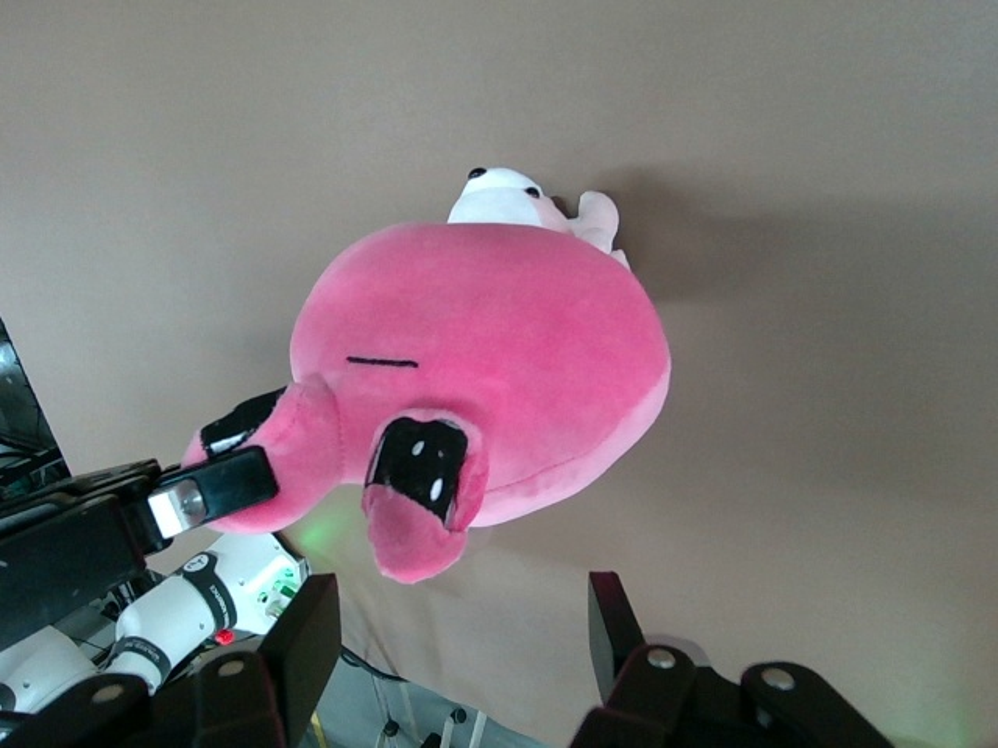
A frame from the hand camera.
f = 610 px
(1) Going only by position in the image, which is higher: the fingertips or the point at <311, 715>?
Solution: the fingertips
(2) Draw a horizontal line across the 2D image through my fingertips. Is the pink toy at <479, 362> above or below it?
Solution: above
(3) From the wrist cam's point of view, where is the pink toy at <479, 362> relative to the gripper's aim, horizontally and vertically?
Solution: right 0.3 centimeters and up 5.7 centimeters
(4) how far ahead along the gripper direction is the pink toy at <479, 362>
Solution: 7.3 centimeters
